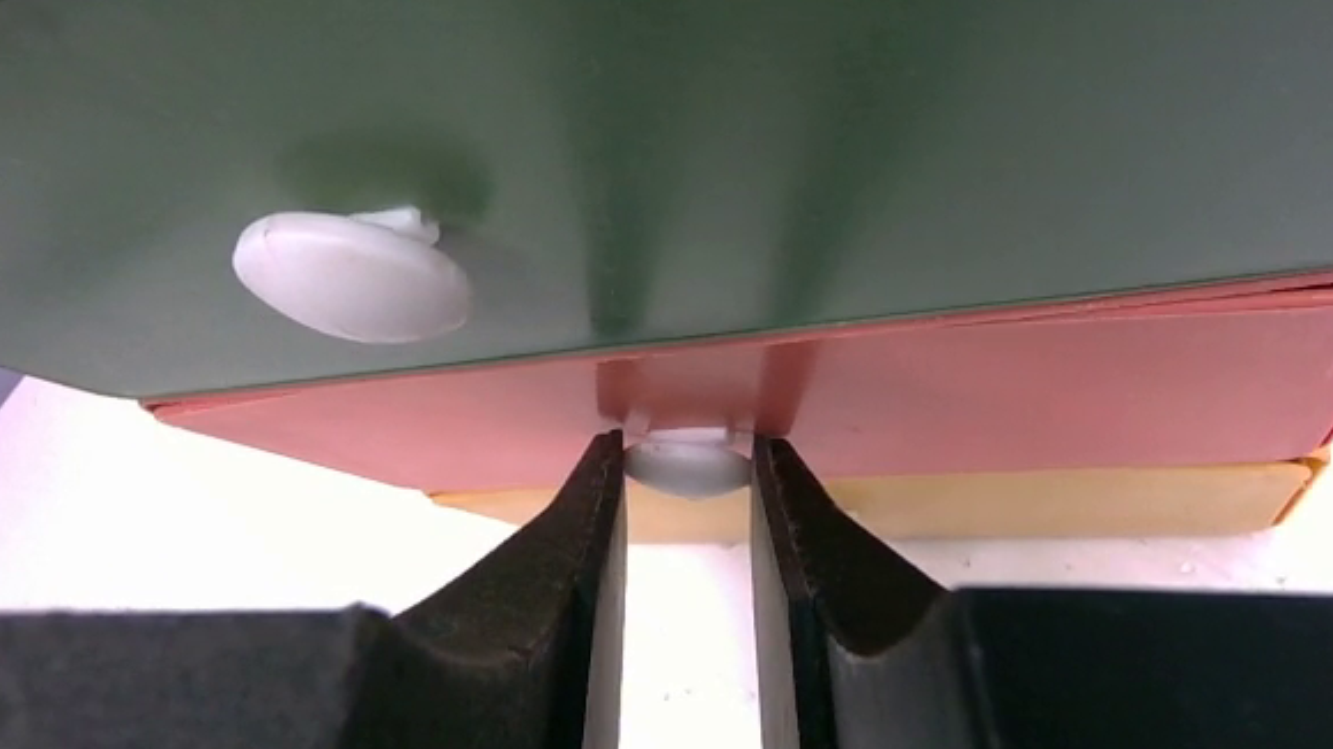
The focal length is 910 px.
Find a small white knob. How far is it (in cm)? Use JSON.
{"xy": [357, 279], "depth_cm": 8.6}
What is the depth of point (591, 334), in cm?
11.9
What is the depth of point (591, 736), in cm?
9.3
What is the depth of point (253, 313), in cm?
11.9
